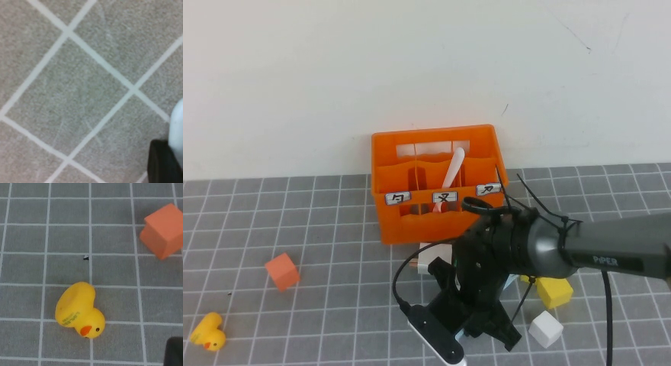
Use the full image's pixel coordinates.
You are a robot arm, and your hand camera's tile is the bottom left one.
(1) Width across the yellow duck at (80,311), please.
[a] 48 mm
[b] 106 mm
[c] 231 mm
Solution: [a] 48 mm
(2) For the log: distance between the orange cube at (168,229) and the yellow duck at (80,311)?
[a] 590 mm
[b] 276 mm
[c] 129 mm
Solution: [c] 129 mm
